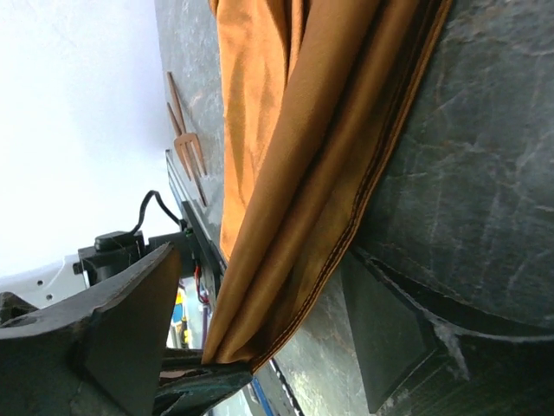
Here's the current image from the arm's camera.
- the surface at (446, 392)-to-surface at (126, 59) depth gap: 22.4 inches
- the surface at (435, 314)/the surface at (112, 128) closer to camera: The surface at (435, 314)
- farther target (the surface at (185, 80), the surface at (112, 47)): The surface at (112, 47)
